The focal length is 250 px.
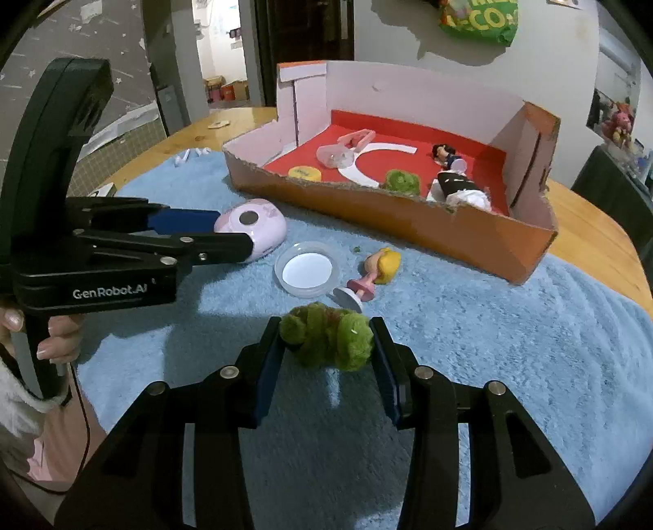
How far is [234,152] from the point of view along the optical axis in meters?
0.215

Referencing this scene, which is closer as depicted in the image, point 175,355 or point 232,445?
point 232,445

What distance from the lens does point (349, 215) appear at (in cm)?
18.2

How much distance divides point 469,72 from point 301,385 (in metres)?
1.485

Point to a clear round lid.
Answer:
[306,271]

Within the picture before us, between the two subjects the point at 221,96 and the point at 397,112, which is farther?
the point at 221,96

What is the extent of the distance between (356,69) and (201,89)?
256.2cm

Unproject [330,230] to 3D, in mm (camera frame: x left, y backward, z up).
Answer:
(-5, -187, 26)

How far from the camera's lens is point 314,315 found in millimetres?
108

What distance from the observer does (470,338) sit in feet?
0.411

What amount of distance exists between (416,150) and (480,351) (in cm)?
24.9

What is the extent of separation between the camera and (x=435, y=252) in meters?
0.167

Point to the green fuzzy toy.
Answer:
(329, 338)

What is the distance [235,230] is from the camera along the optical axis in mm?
150

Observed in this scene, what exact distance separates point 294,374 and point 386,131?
316mm

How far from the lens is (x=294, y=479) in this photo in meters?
0.083

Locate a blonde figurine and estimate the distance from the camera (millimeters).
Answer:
(374,273), 146 millimeters

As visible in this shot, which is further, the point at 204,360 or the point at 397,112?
the point at 397,112

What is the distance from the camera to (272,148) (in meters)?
0.262

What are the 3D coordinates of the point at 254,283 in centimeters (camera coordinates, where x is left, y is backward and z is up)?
(4.5, -15.9, -1.2)
